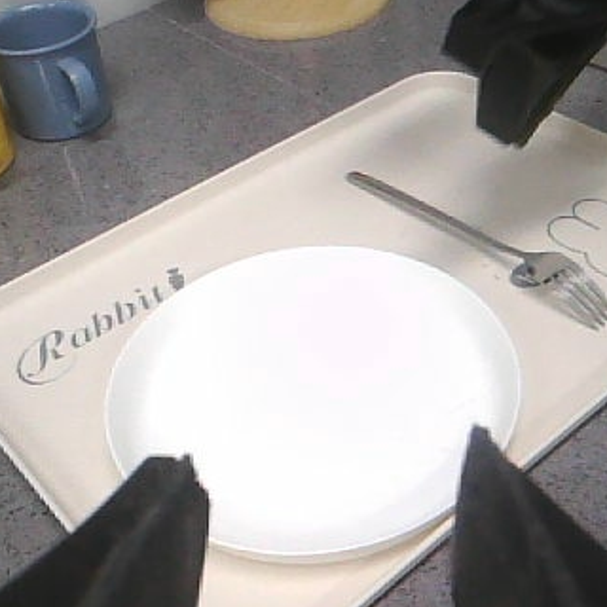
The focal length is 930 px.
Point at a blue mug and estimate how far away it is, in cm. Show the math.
Location: (44, 48)
Edges: (33, 5), (57, 139)
Span in the image = √((57 - 33)² + (139 - 5)²) = 136 px
Real span ≈ 9.1 cm
Distance from the camera = focal length × real span / span in the image = 930 × 9.1 / 136 = 62.2 cm
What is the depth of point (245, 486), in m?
0.390
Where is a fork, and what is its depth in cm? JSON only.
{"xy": [549, 272], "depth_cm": 48.1}
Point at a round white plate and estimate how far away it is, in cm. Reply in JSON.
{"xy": [321, 380], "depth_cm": 43.1}
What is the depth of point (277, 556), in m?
0.356
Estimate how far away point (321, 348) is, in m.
0.446
